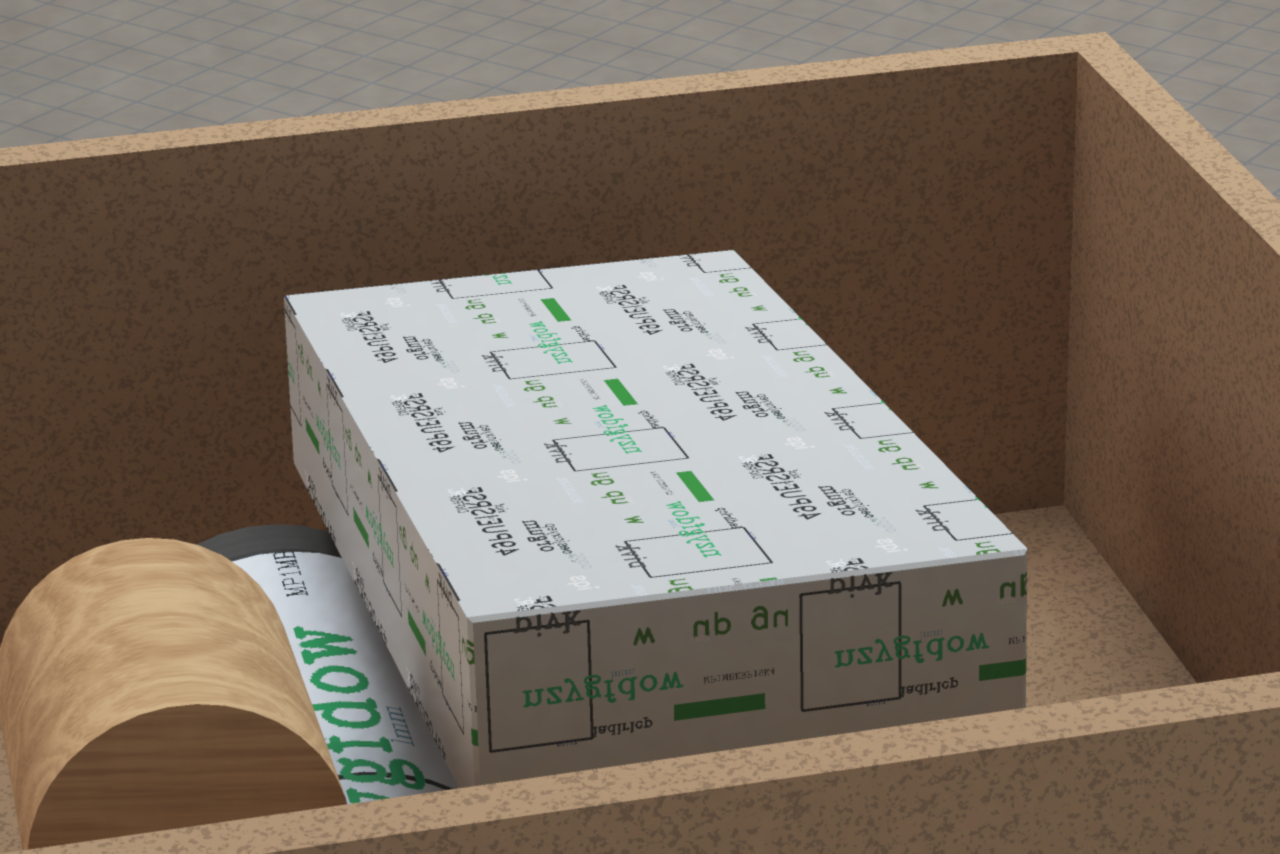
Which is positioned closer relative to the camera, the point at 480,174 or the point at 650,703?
the point at 650,703

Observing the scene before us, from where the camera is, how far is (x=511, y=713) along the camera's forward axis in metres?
0.64

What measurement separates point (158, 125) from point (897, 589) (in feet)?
8.88

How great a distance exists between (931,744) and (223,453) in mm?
306

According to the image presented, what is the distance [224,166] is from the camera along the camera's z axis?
0.83 meters

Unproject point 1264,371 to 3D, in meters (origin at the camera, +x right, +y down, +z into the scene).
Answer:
(0.128, -0.011, 0.781)

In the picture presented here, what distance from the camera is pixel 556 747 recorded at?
644 millimetres

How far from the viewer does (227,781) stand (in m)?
0.61

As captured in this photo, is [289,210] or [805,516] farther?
[289,210]

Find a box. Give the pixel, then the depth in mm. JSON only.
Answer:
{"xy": [641, 518], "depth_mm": 674}

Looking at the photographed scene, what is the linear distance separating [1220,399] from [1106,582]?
3.58 inches

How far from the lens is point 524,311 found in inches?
31.02

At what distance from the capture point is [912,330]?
0.89 meters

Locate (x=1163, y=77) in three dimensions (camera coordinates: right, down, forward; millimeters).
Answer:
(462, -309, 3353)

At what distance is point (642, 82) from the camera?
2.820 ft

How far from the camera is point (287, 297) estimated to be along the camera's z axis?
0.80 metres

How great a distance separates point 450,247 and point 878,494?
0.20 m
